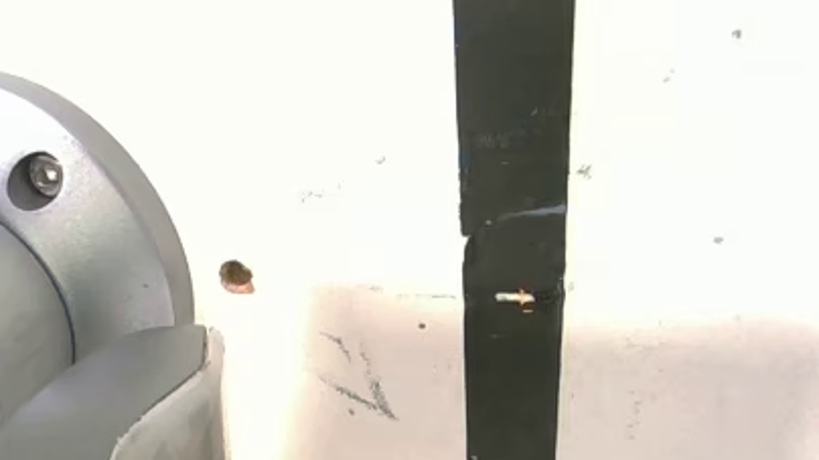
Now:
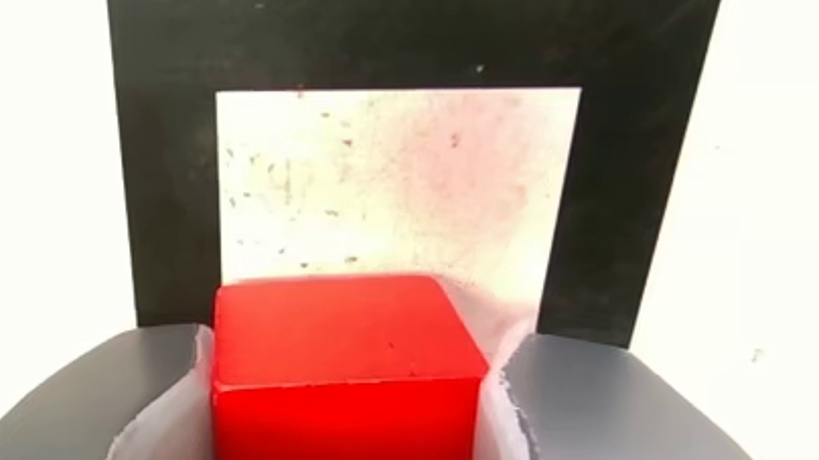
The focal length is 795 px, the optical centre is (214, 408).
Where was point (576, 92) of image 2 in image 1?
out of view
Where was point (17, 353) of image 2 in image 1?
out of view
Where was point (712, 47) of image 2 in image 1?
out of view
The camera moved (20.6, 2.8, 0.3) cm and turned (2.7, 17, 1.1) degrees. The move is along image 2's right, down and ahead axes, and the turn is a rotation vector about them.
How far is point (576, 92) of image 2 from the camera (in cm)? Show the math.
Match in image 1: out of view, so can't triangulate
Estimated depth ≈ 13.1 cm
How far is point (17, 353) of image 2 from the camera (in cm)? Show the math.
Match in image 1: out of view, so can't triangulate
Estimated depth ≈ 17.1 cm
